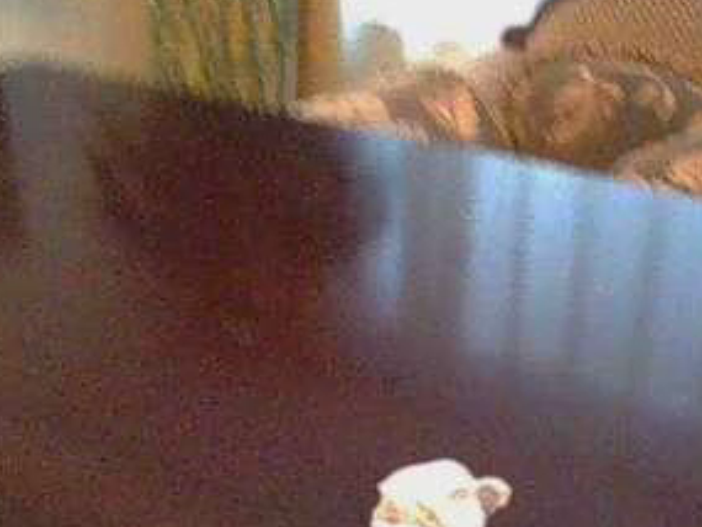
1. How far into the scene is the spot at column 683, row 87, counting from the camera? Measure in m. Leave out the unit.
1.46
2. Depth comparison between the spot at column 351, row 45 and the spot at column 661, row 89: which is farther?
spot at column 351, row 45
3. For my depth test, please say which of the spot at column 562, row 72 and the spot at column 402, row 38 is the farther object.
spot at column 402, row 38
4. Estimate the distance that separates the spot at column 661, row 89 and the spot at column 562, row 72. Measure in m. Leave out the unit.
0.16
5. From the spot at column 700, row 52, how far is the spot at column 432, row 18? Measure in m. Leave out the unit.
1.13
